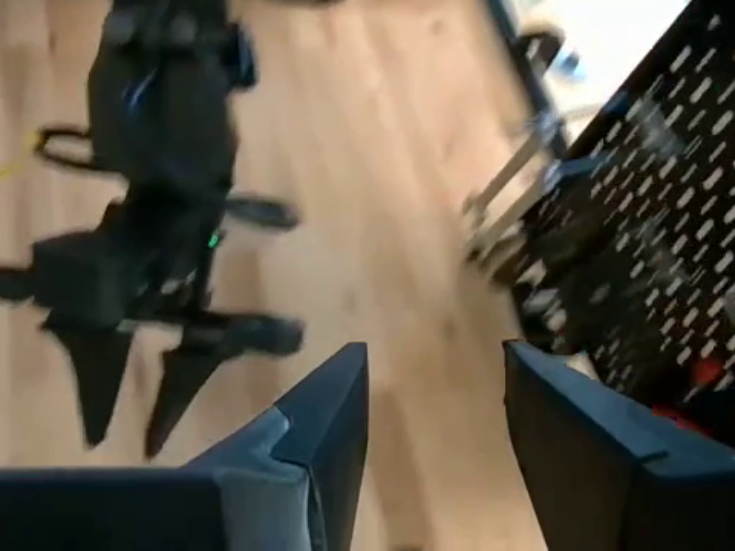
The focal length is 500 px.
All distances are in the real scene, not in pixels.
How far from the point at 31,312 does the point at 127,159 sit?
28.6cm

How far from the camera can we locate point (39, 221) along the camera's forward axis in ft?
1.510

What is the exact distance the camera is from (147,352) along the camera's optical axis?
17.15 inches

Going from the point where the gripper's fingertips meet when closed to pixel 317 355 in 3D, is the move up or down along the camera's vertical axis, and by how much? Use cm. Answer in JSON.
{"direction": "down", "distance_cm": 5.5}

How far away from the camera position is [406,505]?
42.8cm

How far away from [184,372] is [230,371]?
0.160 metres

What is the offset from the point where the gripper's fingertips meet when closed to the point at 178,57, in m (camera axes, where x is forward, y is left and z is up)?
(0.113, 0.099, 0.115)

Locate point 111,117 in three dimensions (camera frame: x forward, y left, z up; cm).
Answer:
(21.4, 10.8, 6.7)

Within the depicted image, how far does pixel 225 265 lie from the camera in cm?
47.8

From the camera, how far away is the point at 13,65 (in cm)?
51.5

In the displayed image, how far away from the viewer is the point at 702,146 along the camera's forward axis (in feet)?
0.995

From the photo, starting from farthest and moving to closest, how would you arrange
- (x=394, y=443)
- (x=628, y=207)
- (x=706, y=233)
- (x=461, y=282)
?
(x=461, y=282) → (x=394, y=443) → (x=628, y=207) → (x=706, y=233)

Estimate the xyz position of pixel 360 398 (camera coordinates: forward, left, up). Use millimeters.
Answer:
(89, 1, -22)

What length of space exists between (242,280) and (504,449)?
29.5cm

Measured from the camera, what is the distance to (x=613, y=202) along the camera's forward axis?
1.250 feet

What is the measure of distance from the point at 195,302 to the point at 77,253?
80mm

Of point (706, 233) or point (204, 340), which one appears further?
point (706, 233)

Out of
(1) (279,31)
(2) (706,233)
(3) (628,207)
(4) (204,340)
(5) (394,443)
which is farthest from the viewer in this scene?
(1) (279,31)

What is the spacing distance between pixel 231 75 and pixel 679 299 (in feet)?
1.108

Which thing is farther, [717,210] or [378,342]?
[378,342]

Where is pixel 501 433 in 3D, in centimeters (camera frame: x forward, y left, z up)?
(46.7, -12.8, -15.2)

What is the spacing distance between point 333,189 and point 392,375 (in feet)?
0.676

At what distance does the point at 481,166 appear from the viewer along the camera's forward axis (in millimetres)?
581

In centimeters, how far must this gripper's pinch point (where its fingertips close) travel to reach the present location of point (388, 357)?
37.1

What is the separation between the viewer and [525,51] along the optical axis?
64.8cm

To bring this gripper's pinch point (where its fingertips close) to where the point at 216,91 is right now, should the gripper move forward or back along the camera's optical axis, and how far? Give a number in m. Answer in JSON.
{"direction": "forward", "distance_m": 0.118}

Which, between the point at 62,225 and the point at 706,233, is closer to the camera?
the point at 706,233
